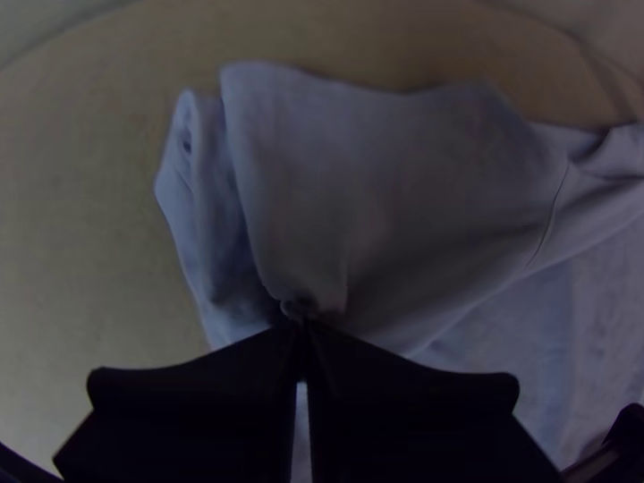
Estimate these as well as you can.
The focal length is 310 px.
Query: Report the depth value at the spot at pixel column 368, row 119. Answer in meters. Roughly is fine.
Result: About 0.16 m.
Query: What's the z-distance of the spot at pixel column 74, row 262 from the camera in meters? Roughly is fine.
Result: About 0.13 m.
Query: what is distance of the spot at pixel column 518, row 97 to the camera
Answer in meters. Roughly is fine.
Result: About 0.21 m.
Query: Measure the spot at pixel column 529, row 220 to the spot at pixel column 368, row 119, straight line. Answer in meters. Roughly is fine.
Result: About 0.11 m.
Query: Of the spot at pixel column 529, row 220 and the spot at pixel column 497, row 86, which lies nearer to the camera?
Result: The spot at pixel column 529, row 220.
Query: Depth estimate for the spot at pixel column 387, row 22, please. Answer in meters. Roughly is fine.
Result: About 0.21 m.
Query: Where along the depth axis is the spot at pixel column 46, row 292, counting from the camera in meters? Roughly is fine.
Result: About 0.13 m.
